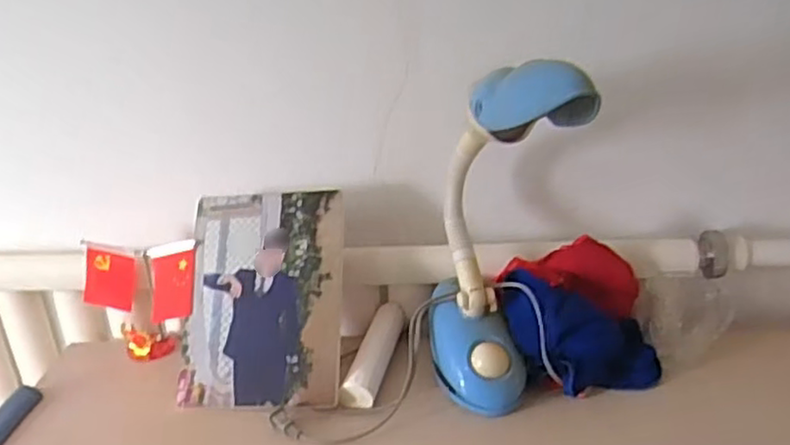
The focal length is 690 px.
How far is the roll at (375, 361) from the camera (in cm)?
81.4
